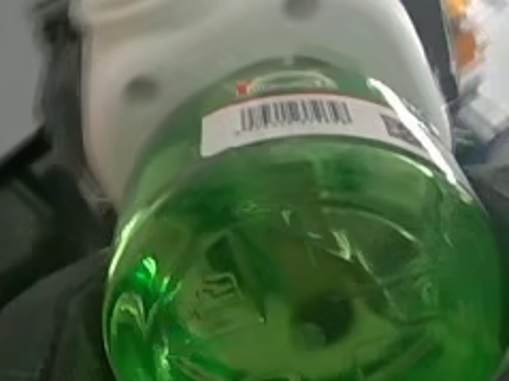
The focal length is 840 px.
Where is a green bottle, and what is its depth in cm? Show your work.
Position in the image: (305, 294)
Opposite edges: (111, 269), (497, 269)
Apparent size = 497 - 111 = 386 px
Real size ≈ 4.0 cm
Depth = focal length · real size / apparent size = 840 · 4.0 / 386 = 8.7 cm
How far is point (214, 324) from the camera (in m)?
0.09
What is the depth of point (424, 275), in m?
0.09
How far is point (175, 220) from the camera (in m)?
0.09
